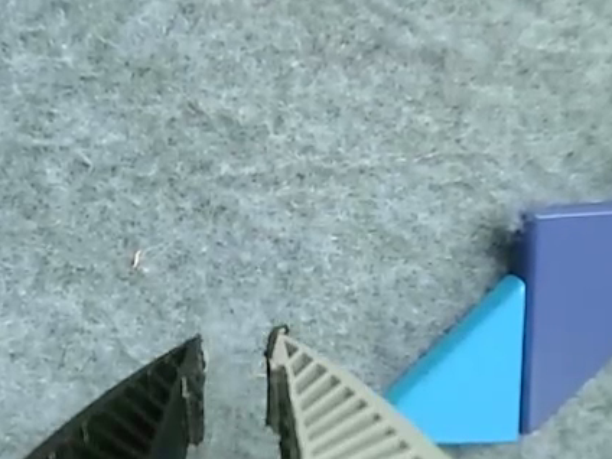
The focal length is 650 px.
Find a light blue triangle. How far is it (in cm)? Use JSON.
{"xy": [468, 381], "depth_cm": 13.2}
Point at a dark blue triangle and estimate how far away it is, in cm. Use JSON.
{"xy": [601, 276], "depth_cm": 12.7}
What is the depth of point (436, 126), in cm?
13.1
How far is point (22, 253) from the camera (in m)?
0.138
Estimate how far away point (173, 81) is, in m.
0.131
